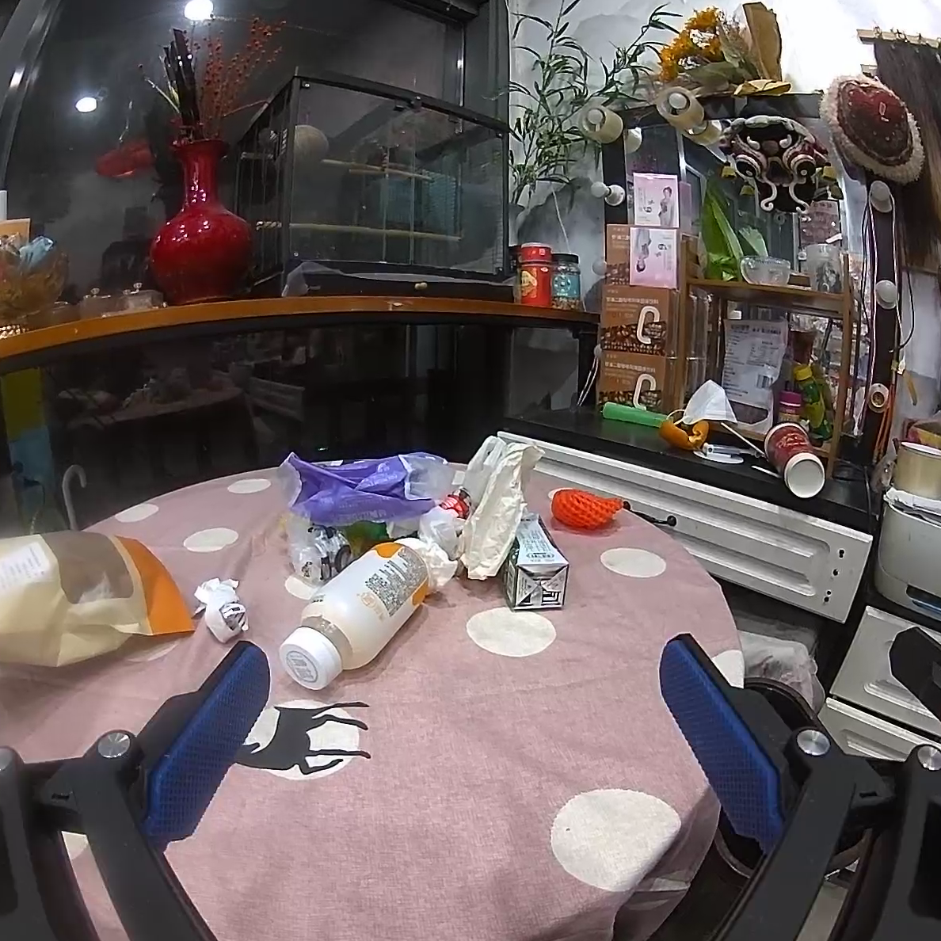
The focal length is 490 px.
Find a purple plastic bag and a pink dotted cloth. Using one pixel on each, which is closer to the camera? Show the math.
Purple plastic bag: pixel (360, 488), depth ~ 43.6 cm
Pink dotted cloth: pixel (510, 764), depth ~ 25.0 cm
Compare the depths: 25.0 < 43.6
Answer: pink dotted cloth
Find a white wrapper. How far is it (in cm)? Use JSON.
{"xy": [491, 512], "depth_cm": 41.6}
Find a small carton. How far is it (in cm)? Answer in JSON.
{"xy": [534, 567], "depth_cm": 39.3}
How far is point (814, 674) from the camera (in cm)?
61.8
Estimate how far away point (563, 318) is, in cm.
112.2
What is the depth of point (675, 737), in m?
0.261
